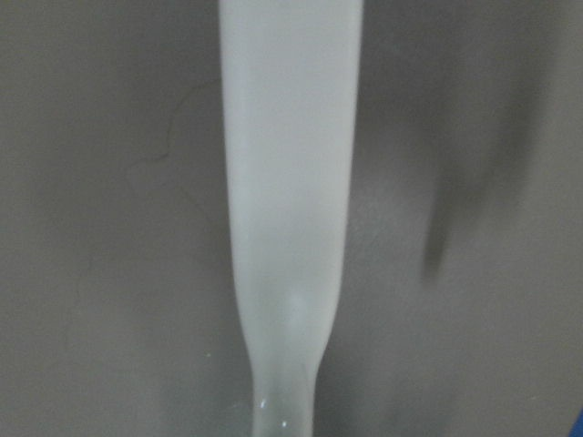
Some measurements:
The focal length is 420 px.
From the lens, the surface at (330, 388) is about 23 cm away.
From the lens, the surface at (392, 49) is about 17 cm away.
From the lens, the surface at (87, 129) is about 19 cm away.
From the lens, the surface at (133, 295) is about 22 cm away.
